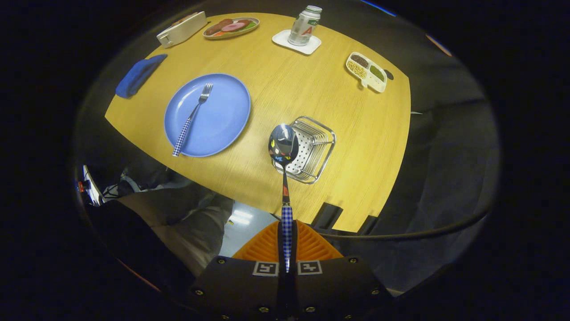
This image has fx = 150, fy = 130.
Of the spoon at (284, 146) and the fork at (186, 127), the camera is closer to the spoon.
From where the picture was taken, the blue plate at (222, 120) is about 271 mm away.
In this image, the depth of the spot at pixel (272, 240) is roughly 99 mm.
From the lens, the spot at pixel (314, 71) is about 298 mm away.
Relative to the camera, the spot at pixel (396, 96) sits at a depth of 353 mm.
